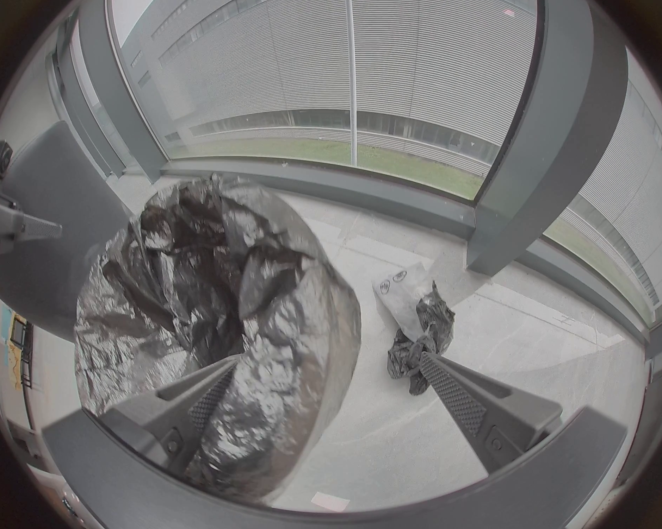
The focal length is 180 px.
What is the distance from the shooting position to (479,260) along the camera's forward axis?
293mm

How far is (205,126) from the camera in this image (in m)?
0.49

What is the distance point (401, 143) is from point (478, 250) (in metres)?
0.28

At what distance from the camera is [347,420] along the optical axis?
221 mm

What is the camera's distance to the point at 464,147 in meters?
0.28

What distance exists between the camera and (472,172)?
1.027 feet

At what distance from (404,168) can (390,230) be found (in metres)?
0.16

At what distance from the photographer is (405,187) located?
0.40m

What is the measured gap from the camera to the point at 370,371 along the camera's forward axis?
0.26m

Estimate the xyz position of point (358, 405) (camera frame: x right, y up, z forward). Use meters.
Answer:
(0.041, -0.212, 0.232)

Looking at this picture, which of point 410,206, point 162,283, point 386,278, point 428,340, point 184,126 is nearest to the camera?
point 162,283

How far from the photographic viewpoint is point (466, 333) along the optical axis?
0.27 m

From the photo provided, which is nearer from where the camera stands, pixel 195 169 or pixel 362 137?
pixel 362 137

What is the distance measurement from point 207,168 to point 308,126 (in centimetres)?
45.7

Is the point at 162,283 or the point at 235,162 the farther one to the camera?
the point at 235,162

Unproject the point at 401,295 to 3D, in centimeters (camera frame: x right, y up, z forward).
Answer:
(10.3, -4.6, 25.9)

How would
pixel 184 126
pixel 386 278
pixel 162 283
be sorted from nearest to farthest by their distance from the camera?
pixel 162 283 < pixel 386 278 < pixel 184 126

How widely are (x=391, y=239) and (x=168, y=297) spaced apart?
1.268 feet

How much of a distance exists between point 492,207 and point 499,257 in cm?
9.6

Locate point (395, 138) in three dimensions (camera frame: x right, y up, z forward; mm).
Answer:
(141, 277, 341)

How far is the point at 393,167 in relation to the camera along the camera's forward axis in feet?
1.32

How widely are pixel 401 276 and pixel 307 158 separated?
1.387 feet

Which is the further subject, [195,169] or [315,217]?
[195,169]
